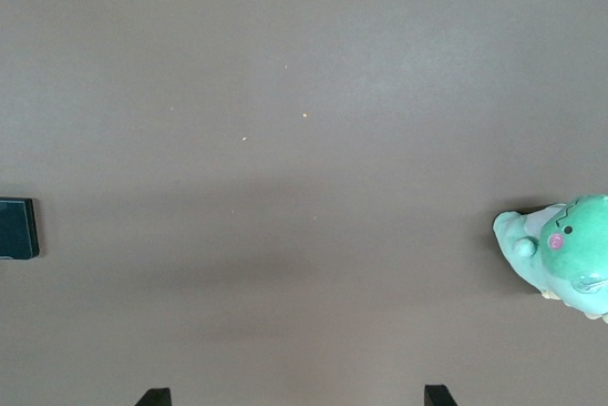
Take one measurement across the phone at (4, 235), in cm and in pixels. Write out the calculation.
Physical size: about 8.4 cm
Edge pixels: (4, 198), (4, 259)
Size in the image = 259 - 198 = 61 px
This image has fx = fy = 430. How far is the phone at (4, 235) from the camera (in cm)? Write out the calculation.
Depth = focal length * physical size / size in the image = 430 * 8.4 / 61 = 59.2 cm
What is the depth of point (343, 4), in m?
0.508
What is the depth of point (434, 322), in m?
0.615
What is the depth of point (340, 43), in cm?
52.0
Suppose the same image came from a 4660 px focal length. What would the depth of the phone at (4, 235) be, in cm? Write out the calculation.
Depth = focal length * physical size / size in the image = 4660 * 8.4 / 61 = 641.7 cm
